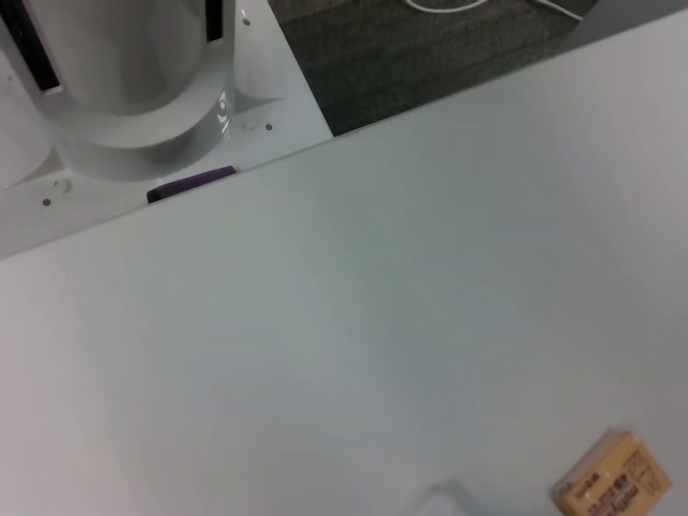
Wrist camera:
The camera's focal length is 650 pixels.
The camera is separated from the spot at pixel 433,23 by 1186 millimeters.
The distance from the camera to the spot at pixel 111,384 is 194 millimeters.
Along the camera's viewing axis, the spot at pixel 659,445 is 221 millimeters out.
Measured in 3D, the distance from the spot at pixel 271,55 to the spot at pixel 111,384 is 706 millimeters.
The estimated depth of the spot at pixel 172,103 from the camera is 670 millimeters.
Going straight from the spot at pixel 172,103 to the spot at pixel 659,445 covers 577 millimeters.
Of the spot at pixel 484,260 and the spot at pixel 271,55, the one with the larger depth is the spot at pixel 271,55.
The spot at pixel 433,23 and the spot at pixel 484,260 are 1057 millimeters apart.
